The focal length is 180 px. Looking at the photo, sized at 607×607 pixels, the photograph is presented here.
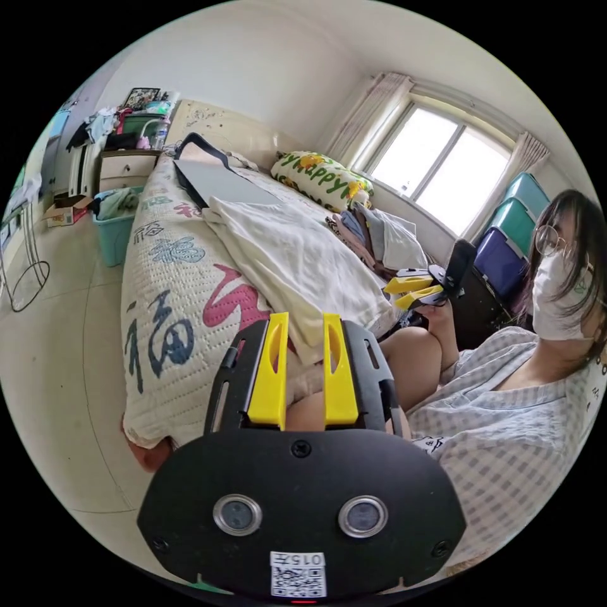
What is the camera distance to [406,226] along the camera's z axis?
0.854m

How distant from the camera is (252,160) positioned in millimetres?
1702

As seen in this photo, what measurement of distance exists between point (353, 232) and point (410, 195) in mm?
1708

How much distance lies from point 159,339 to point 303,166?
208.5 cm

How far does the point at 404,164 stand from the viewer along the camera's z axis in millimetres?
1611

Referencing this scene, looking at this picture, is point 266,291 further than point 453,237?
No

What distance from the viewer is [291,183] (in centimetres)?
166.2

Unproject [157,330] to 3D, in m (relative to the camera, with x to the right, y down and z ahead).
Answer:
(-0.153, 0.021, 0.143)

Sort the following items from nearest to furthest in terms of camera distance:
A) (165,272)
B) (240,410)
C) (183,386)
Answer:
(240,410) → (183,386) → (165,272)

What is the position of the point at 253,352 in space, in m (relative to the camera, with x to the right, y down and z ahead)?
(-0.027, 0.022, 0.088)

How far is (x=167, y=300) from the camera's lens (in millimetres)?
169

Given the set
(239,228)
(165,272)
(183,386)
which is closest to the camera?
(183,386)

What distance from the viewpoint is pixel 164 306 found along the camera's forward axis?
0.532ft

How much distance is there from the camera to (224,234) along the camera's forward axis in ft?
0.959

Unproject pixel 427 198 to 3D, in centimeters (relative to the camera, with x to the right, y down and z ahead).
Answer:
(144.7, -131.6, 157.1)

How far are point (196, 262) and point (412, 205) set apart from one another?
7.280ft

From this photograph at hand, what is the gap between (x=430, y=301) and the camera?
24.4 cm

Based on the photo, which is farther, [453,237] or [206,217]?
[453,237]

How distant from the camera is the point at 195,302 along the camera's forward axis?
0.611 ft

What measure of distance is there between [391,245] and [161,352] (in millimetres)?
823

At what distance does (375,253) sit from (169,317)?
0.760 m

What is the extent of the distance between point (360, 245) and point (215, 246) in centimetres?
64.7
